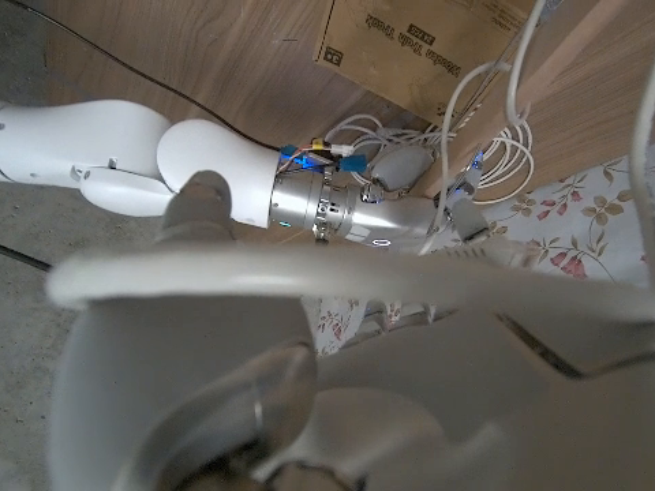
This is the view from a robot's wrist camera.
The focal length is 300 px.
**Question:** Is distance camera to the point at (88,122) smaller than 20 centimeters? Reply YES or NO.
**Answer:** NO.

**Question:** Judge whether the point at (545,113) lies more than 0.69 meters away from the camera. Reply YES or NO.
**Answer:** NO.

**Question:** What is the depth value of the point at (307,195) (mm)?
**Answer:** Approx. 308 millimeters.

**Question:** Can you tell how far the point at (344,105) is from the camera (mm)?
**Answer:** Approx. 495 millimeters.

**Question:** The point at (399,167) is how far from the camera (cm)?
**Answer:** Approx. 30.2 centimeters.

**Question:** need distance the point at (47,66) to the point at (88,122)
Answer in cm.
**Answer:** Approx. 44.2 centimeters.

